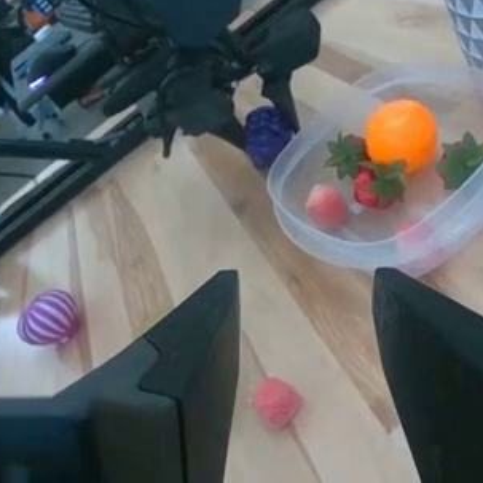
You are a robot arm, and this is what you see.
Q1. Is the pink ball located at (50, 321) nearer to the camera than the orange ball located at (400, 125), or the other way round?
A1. orange ball

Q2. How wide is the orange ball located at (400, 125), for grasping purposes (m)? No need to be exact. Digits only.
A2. 0.05

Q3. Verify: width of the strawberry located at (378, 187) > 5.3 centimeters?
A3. No

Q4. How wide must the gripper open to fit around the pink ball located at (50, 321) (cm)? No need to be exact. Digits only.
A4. 5

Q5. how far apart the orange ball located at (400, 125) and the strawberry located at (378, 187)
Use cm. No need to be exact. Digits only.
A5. 5

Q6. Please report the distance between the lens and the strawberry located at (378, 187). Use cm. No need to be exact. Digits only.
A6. 37

